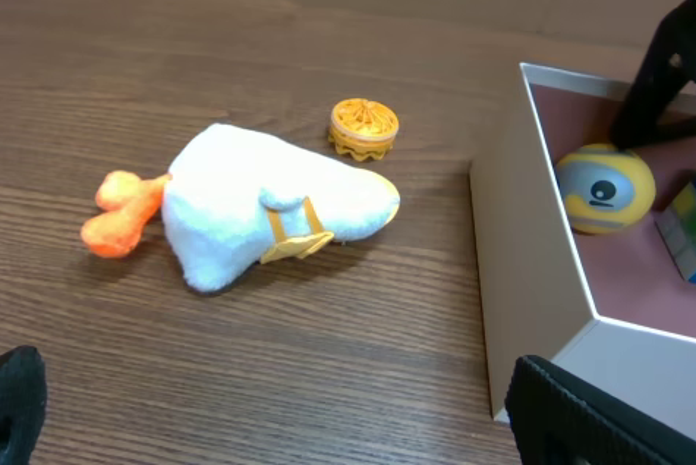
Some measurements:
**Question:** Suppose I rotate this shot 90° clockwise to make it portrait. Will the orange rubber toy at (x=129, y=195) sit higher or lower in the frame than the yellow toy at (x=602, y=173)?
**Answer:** Higher.

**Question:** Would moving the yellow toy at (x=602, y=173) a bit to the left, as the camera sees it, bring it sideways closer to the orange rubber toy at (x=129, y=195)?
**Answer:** Yes.

